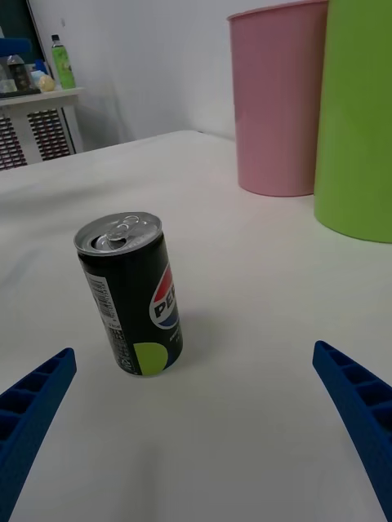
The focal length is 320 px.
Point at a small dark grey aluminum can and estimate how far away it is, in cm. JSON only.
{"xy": [131, 296], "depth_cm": 18.6}
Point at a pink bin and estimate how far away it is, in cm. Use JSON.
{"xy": [278, 95], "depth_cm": 38.6}
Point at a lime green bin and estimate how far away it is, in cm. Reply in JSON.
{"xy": [358, 114], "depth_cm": 28.9}
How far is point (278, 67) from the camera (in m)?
0.37
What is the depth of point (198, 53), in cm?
75.4
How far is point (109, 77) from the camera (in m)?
1.32
